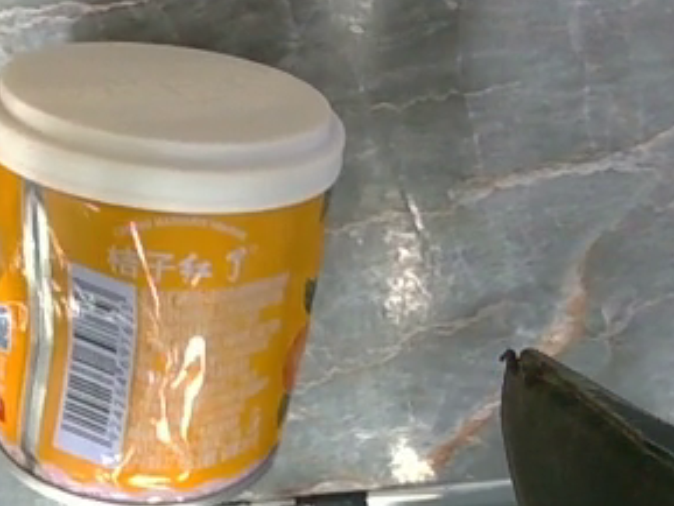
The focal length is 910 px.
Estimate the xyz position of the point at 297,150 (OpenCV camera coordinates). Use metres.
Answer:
(-0.007, -0.017, 0.150)

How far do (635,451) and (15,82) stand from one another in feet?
0.371

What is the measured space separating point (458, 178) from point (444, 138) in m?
0.010

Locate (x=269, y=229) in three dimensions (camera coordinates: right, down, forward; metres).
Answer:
(-0.011, -0.004, 0.150)

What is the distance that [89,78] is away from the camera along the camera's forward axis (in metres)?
0.162

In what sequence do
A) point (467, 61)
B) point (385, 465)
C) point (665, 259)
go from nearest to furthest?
point (467, 61) < point (665, 259) < point (385, 465)

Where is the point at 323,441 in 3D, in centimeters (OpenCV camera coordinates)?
(-0.4, 5.0, 24.2)

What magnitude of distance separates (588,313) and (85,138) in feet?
0.460

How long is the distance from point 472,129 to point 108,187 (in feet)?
0.318

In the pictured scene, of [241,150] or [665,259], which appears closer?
[241,150]

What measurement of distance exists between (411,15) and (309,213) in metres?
0.063

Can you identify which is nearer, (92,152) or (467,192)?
(92,152)

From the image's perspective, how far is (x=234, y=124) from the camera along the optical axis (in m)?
0.151

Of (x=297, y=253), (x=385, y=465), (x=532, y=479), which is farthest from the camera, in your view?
(x=385, y=465)

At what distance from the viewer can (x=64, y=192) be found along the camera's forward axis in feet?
0.461

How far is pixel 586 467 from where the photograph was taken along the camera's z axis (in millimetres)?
116

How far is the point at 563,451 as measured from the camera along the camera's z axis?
0.124 meters

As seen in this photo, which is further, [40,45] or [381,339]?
[381,339]

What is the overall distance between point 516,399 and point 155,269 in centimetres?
6.1

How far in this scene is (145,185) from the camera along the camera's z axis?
139 millimetres

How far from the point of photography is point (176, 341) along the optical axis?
152 mm

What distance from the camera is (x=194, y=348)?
0.154 meters

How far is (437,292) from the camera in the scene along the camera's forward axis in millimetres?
225
